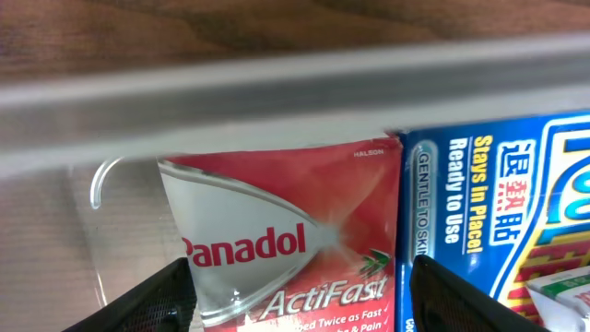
Question: Is the spot at pixel (477, 123) or is the spot at pixel (434, 58) the farther one from the camera?
Answer: the spot at pixel (434, 58)

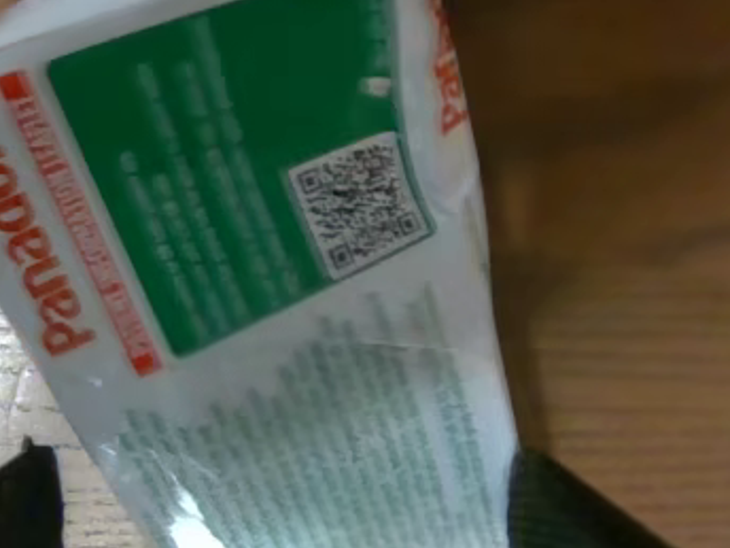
Question: Is the spot at pixel (728, 238) or is the spot at pixel (213, 185) the farther one from the camera?
Answer: the spot at pixel (728, 238)

